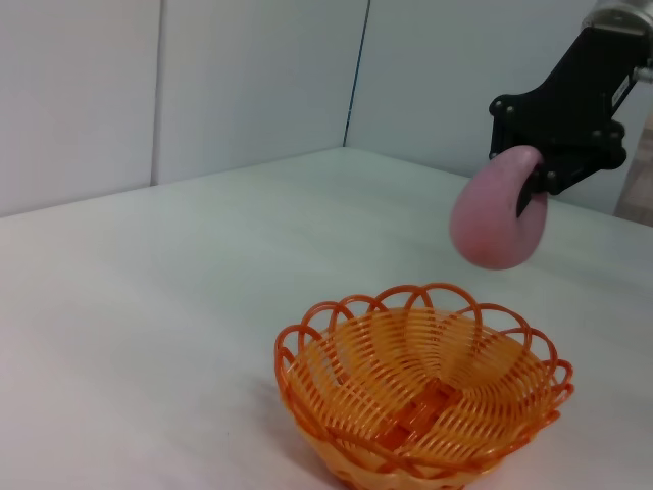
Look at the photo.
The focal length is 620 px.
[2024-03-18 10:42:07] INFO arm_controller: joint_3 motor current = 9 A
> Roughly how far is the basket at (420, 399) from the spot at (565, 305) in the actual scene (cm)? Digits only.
21.1
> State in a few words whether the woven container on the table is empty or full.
It is empty.
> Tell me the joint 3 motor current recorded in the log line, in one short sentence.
The joint 3 motor current was 9 A.
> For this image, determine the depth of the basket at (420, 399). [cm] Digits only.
30.5
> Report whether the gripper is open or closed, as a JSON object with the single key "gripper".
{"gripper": "closed"}
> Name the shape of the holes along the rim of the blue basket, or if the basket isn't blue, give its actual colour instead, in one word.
Orange
